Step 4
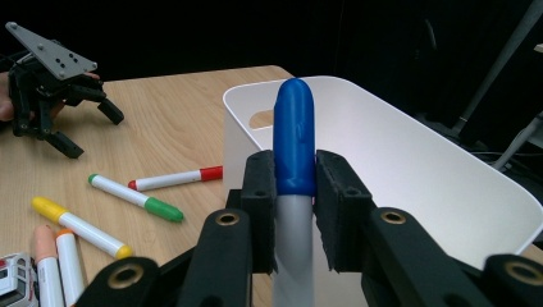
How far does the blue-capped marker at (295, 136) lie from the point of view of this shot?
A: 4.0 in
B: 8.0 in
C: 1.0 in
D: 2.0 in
A
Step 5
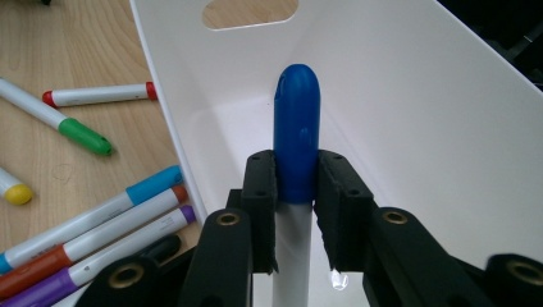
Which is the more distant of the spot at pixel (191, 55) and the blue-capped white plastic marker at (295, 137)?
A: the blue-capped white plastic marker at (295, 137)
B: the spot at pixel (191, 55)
B
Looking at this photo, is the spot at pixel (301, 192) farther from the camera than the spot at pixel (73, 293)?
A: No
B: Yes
A
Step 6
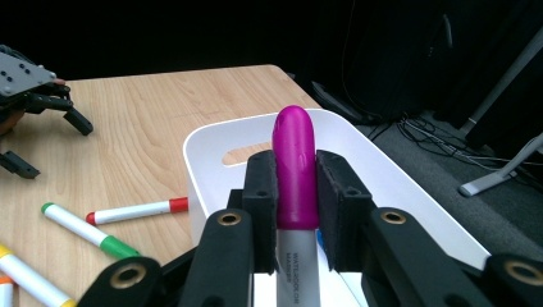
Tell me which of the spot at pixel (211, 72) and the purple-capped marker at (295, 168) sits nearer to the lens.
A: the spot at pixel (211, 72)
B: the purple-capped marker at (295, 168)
B
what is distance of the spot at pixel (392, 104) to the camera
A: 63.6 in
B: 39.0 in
A
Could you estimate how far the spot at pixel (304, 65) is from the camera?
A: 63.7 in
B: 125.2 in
A
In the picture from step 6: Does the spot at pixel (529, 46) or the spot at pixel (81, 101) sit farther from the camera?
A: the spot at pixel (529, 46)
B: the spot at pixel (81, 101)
A
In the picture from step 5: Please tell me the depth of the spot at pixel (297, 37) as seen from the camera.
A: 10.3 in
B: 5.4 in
A
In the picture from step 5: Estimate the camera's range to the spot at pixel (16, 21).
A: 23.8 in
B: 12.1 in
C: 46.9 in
B
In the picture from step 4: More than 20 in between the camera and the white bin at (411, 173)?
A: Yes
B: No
B
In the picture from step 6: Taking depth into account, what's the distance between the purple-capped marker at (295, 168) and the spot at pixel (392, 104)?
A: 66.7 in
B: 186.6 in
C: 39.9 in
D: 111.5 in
A
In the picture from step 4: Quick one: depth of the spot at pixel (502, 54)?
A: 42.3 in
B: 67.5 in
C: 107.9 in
B
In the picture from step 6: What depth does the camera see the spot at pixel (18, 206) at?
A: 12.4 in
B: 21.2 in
A
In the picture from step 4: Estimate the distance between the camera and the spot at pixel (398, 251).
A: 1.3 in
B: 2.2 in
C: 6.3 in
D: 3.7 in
B
